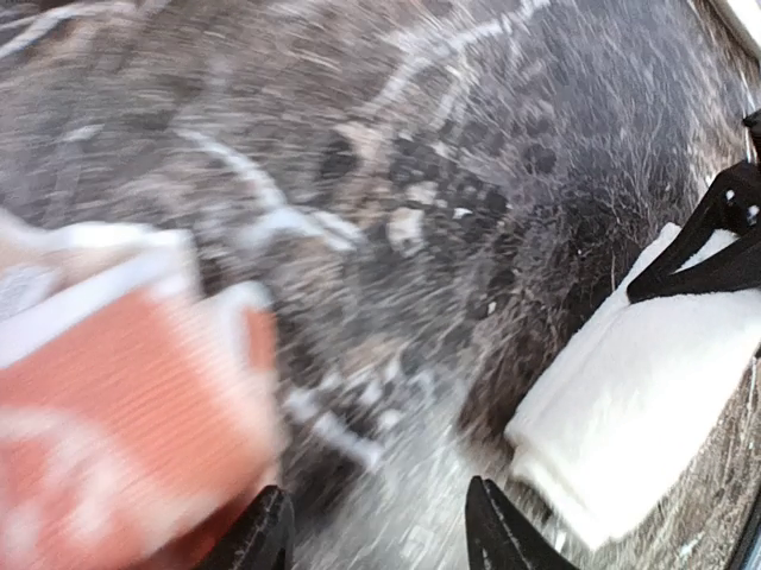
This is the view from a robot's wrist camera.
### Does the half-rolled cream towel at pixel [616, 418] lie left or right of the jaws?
Right, I think.

